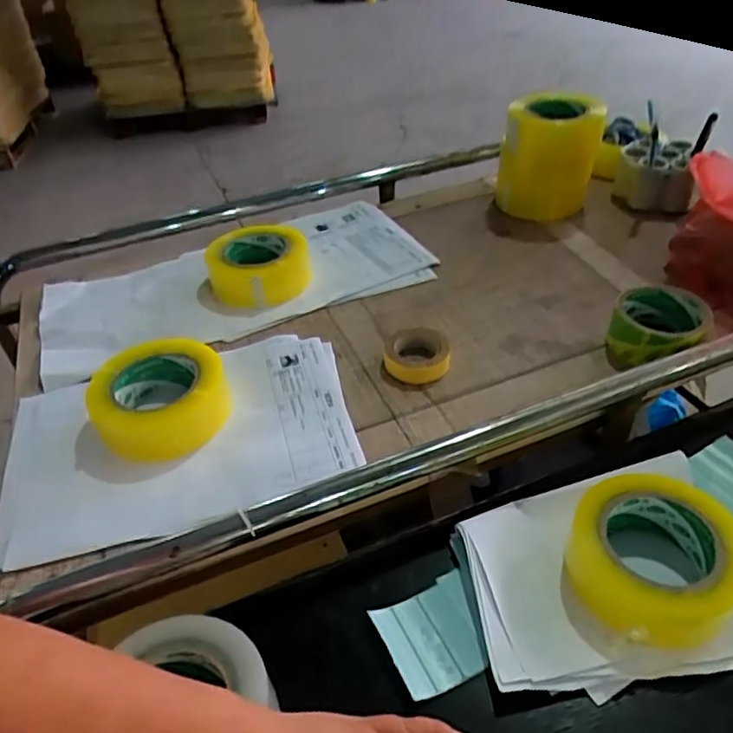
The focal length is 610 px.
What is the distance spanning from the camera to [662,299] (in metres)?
0.664

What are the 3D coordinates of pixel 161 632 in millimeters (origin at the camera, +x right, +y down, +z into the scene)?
(-148, 193, 441)

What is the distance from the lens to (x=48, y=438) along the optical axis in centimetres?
61.8

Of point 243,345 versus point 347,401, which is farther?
point 243,345

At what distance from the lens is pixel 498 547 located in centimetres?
50.7

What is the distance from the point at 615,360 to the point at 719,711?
1.136 feet

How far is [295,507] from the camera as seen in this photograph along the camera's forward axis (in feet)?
1.591

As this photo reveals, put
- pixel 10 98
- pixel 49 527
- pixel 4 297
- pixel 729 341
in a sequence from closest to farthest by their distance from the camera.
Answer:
pixel 49 527
pixel 729 341
pixel 4 297
pixel 10 98

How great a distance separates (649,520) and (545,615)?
126 mm

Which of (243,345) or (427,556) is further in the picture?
(243,345)

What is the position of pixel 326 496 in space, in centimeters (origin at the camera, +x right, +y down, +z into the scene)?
(-3.2, 10.4, 48.9)

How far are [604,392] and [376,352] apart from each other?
24.2 centimetres

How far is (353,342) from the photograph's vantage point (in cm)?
70.7

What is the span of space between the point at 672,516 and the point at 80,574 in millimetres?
465

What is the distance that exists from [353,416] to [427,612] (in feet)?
0.658

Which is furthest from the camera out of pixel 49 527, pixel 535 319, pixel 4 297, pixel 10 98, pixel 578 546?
pixel 10 98

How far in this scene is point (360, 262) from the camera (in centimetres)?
83.3

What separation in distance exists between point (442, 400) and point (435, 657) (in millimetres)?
250

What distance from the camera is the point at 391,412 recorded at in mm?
614

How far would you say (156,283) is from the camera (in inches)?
32.05

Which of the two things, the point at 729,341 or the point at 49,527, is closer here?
the point at 49,527

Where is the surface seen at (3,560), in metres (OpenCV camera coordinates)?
(-0.296, 0.158, 0.497)

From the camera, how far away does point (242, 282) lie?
773 mm
